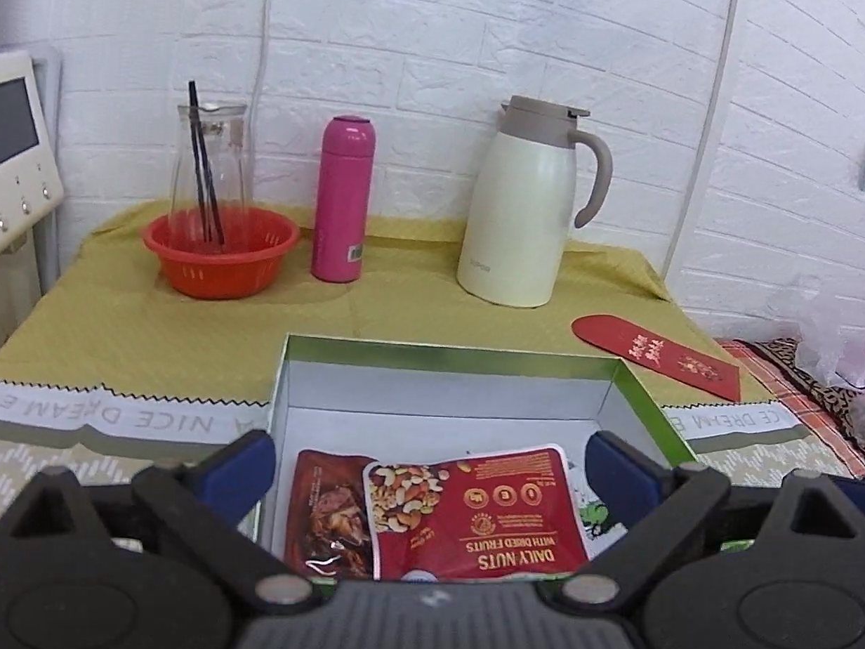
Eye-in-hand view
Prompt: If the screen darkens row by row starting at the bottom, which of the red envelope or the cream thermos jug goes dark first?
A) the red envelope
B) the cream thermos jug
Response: A

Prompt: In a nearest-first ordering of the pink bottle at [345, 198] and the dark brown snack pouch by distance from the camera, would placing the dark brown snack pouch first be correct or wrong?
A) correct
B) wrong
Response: A

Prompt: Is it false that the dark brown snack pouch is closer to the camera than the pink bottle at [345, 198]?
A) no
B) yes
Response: A

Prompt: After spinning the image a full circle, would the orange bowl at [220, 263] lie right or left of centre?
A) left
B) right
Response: A

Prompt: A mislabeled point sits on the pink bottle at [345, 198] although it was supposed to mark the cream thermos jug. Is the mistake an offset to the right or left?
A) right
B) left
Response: B

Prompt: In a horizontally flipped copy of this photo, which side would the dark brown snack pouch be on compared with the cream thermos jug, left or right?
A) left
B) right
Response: B

